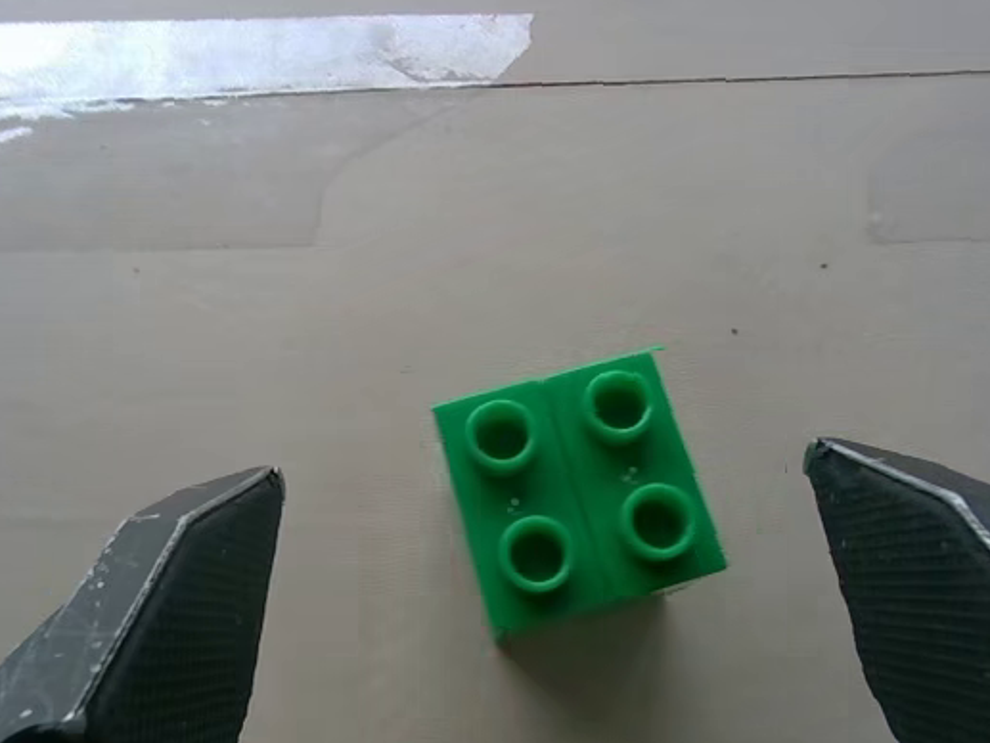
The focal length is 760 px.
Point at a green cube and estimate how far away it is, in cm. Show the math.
Location: (571, 470)
Edge pixels: (547, 378), (611, 605)
Apparent span = √((611 − 547)² + (605 − 378)²) = 236 px
Actual span ≈ 3.4 cm
Depth = focal length × actual span / apparent span = 760 × 3.4 / 236 = 10.9 cm
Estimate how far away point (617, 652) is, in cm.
12.8
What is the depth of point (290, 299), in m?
0.158
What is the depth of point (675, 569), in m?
0.102
